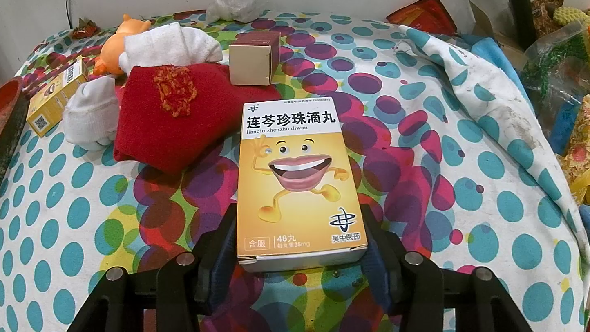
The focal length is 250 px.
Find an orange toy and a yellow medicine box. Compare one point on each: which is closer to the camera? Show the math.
Orange toy: pixel (115, 49), depth ≈ 18.1 cm
Yellow medicine box: pixel (297, 180), depth ≈ 10.6 cm
Compare the depths: 10.6 < 18.1
Closer to the camera: yellow medicine box
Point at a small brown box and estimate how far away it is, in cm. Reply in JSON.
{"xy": [252, 63], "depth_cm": 15.5}
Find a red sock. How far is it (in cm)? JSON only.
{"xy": [177, 118], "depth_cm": 12.4}
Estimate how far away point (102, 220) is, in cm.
11.7
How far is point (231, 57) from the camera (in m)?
0.154
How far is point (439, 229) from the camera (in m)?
0.118
